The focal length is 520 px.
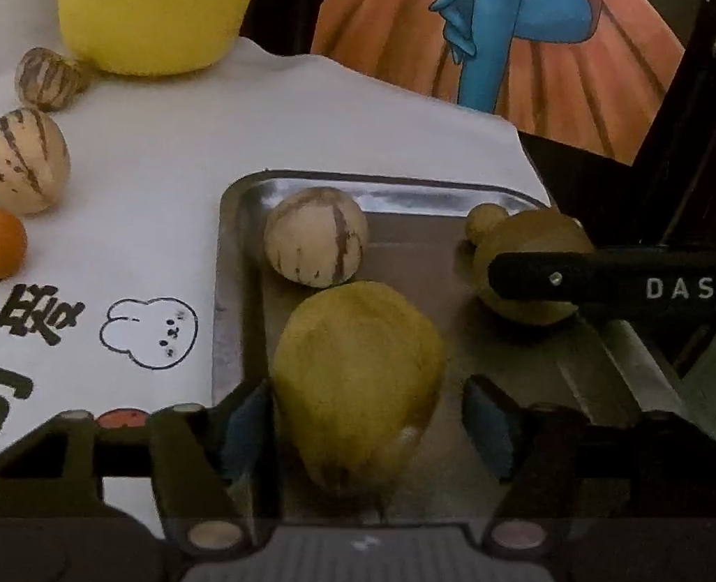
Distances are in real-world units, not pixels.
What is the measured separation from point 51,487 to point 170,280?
0.16 meters

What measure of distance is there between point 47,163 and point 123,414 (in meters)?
0.13

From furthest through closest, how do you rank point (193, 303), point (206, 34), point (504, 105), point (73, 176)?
1. point (504, 105)
2. point (206, 34)
3. point (73, 176)
4. point (193, 303)

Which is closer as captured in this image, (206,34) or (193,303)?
(193,303)

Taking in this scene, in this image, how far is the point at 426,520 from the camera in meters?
0.16

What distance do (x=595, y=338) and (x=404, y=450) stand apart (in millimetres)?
162

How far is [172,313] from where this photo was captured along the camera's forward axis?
0.21 m

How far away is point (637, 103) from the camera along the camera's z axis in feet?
2.45

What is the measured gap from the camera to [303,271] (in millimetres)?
225

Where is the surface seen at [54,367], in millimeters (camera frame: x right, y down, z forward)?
(-113, 30, 169)

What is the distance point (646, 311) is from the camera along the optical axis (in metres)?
0.14

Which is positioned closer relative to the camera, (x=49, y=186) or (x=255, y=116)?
(x=49, y=186)

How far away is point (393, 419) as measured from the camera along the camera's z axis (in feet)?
0.41

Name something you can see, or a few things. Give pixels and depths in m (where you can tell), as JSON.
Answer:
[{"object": "steel tray", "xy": [382, 188], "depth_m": 0.303}, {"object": "yellow bowl", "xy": [152, 19], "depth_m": 0.334}, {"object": "small striped fruit", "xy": [48, 78], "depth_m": 0.294}, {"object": "yellow-green mango", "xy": [358, 375], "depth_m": 0.127}, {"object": "small round fruit", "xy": [484, 222]}, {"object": "striped melon", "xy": [24, 169], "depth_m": 0.202}]

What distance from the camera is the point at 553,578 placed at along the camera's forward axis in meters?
0.05

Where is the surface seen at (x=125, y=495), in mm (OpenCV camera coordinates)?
(-72, 64, 141)

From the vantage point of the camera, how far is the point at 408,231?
0.29m

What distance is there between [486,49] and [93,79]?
57.6 cm
